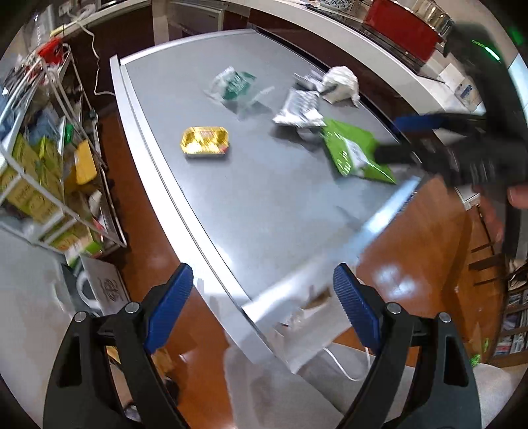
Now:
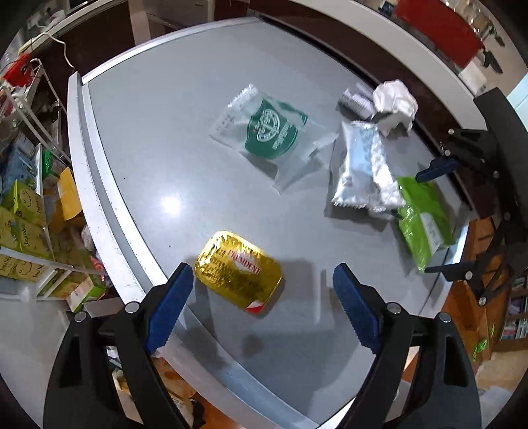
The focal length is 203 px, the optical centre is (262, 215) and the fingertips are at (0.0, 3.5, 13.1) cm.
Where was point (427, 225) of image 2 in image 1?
[351, 147]
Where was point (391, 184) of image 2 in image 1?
[317, 117]
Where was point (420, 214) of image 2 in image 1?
[345, 140]
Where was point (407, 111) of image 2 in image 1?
[345, 83]
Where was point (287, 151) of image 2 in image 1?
[243, 94]
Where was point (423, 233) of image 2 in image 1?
[346, 149]
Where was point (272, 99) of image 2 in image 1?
[239, 71]
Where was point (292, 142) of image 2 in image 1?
[246, 90]
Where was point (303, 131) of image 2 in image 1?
[253, 85]
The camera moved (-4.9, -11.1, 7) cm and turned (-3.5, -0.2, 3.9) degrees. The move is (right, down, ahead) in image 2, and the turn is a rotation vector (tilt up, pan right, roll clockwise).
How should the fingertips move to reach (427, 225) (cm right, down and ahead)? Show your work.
In image 1: (351, 147)
Lens distortion: too large to triangulate
Estimated depth ~ 13.2 cm
Right of the camera ~ 14.3 cm
Down from the camera ~ 0.9 cm
Offset = (right, down, depth) - fingertips = (14.3, 0.9, 13.2) - (0.0, 3.5, 13.1) = (14.3, -2.6, 0.1) cm
Between the fingers? no
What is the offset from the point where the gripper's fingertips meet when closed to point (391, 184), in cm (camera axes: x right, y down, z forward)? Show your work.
In image 1: (317, 117)
Lens distortion: too large to triangulate
Estimated depth ~ 14.1 cm
Right of the camera ~ 10.7 cm
Down from the camera ~ -2.5 cm
Offset = (right, down, depth) - fingertips = (10.7, -2.5, 14.1) - (0.0, 3.5, 13.1) = (10.7, -6.0, 1.0) cm
Between the fingers? no
